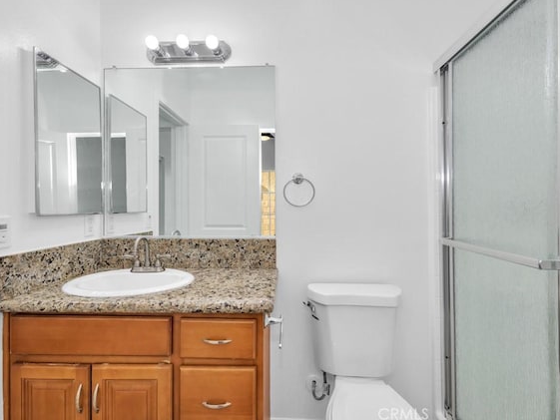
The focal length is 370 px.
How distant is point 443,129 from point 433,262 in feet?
2.15

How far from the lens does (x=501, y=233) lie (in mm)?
1336

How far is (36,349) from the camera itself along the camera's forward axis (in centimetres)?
125

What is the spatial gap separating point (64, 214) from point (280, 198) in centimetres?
99

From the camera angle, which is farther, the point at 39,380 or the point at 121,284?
the point at 121,284

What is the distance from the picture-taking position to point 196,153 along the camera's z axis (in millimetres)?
1909

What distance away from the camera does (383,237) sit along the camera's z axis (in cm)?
186

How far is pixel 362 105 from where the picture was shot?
6.13 ft

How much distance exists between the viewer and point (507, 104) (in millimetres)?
1294

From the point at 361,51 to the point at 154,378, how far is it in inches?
68.0

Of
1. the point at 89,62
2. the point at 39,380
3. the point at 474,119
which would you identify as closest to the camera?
the point at 39,380

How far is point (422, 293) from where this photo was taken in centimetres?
186

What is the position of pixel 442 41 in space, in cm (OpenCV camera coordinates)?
(82, -85, 186)

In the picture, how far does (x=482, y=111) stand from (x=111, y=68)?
1.79 m

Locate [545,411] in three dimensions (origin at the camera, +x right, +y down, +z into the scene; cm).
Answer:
(81, 62, 113)

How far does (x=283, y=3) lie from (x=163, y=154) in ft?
3.26

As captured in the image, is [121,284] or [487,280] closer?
[487,280]

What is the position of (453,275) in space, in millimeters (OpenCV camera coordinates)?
(816, 310, 1740)

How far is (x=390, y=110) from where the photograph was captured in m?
1.86

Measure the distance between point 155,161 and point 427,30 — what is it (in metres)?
1.55

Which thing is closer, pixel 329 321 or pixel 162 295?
pixel 162 295

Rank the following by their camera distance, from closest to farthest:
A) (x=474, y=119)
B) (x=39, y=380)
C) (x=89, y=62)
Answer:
(x=39, y=380), (x=474, y=119), (x=89, y=62)

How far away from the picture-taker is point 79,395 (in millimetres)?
1238
